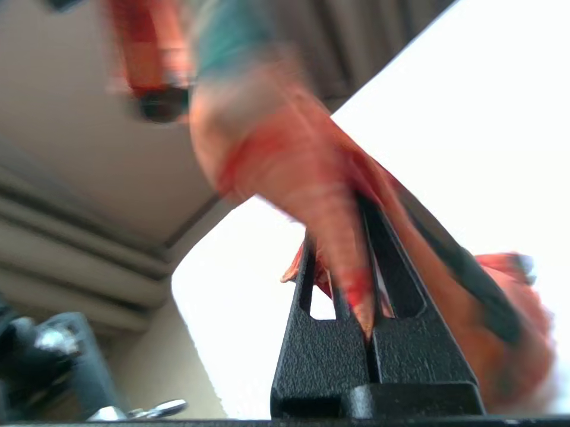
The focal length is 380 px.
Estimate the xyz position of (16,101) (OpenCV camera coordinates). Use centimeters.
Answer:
(-78.4, -33.0, 117.6)

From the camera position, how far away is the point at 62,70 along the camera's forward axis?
1.210m

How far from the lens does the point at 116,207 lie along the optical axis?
1525 mm

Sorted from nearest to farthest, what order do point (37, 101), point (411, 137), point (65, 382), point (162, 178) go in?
point (65, 382)
point (411, 137)
point (37, 101)
point (162, 178)

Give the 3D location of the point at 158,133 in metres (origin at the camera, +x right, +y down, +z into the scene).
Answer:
(-0.483, -0.307, 1.508)

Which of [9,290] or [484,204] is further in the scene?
[9,290]

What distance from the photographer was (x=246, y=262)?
876mm

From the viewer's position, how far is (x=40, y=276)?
133.0cm

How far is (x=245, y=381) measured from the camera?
2.468 feet

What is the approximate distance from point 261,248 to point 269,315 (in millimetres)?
156

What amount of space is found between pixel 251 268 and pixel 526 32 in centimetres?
80.5

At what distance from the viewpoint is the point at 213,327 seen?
84.2cm

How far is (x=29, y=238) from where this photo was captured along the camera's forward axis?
125.8 cm

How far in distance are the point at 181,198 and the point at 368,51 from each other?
1012 millimetres

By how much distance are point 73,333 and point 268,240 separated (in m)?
0.405

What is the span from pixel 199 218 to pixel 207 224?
0.210 feet

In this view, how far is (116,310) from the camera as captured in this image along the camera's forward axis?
1.604 m

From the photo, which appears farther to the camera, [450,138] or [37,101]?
[37,101]

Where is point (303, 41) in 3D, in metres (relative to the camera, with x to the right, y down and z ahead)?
(0.080, -0.738, 1.629)

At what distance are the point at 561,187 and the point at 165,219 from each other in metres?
1.471

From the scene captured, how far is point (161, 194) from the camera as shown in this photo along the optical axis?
5.362 feet

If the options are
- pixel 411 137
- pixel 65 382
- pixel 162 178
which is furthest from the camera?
pixel 162 178

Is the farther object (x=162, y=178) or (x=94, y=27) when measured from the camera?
(x=162, y=178)
